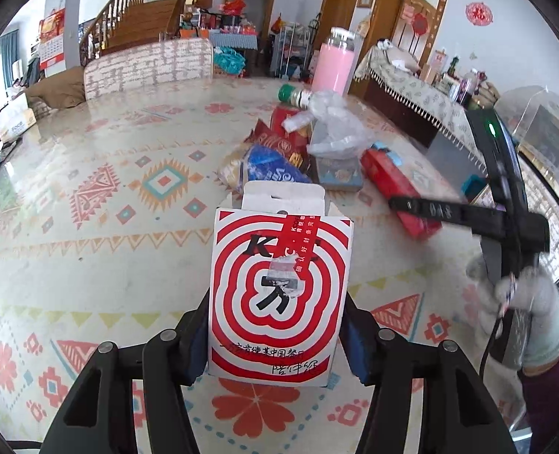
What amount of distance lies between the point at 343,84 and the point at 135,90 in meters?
0.526

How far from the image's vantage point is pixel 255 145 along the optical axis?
0.205 m

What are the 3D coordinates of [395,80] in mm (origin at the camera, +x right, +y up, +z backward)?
(755, 955, -1108)

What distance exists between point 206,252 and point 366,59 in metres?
1.848

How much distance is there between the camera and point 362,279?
0.181 metres

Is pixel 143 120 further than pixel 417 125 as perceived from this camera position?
No

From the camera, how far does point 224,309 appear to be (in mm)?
87

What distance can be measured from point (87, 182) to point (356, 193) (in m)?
0.334

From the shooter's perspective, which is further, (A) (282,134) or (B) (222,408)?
(A) (282,134)

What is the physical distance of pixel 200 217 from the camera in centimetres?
19.6

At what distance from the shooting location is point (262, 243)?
0.092m

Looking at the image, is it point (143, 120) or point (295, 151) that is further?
point (143, 120)

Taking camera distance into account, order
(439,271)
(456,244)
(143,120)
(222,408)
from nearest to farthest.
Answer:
(222,408) < (439,271) < (456,244) < (143,120)

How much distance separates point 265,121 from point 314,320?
0.336m

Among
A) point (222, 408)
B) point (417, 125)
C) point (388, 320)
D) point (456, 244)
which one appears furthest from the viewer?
point (417, 125)

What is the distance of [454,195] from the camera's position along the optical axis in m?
0.321

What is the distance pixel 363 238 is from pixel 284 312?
15.0 centimetres

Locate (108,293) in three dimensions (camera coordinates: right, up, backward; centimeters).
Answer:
(-13.2, -5.1, -13.3)

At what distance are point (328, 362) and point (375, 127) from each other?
48.0 centimetres

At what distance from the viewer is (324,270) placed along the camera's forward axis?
90 mm

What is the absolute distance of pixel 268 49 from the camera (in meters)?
3.309

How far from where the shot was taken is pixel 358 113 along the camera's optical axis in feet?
1.540

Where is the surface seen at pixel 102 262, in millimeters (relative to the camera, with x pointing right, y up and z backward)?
(-150, -30, -147)
